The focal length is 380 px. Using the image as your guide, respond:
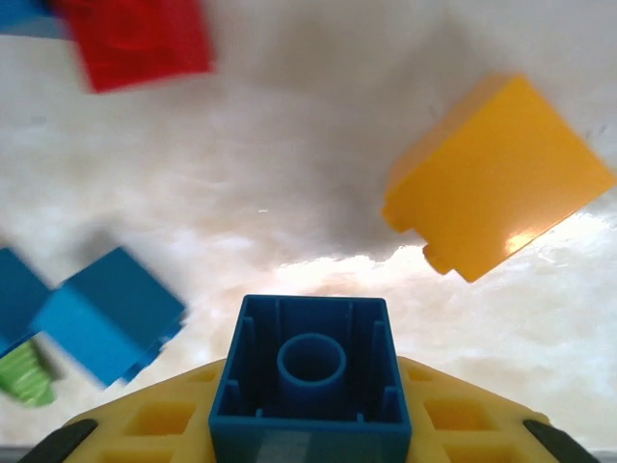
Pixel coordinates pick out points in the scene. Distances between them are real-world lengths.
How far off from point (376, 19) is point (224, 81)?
0.05 m

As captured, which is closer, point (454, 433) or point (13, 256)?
point (454, 433)

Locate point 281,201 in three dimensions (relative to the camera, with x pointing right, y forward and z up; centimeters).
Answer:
(-1.0, 13.3, 1.2)

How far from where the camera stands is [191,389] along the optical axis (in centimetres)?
7.4

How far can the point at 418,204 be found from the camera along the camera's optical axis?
9.0 cm

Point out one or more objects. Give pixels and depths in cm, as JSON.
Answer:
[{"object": "small blue plastic brick", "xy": [310, 386], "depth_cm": 7.0}, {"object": "chunky yellow-orange plastic brick", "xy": [496, 174], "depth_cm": 8.3}]

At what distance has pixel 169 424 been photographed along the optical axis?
0.220ft

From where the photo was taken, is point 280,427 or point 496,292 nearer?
point 280,427

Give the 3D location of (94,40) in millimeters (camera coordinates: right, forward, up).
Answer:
(-58, 102, 53)

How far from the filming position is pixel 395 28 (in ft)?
0.34

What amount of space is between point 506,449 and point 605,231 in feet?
0.29

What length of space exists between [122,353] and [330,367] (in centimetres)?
9.4

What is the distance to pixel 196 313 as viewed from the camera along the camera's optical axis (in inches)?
6.47

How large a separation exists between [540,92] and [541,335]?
80 mm

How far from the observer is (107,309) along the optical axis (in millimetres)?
137

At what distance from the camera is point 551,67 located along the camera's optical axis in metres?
0.10

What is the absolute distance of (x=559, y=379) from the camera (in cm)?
13.5
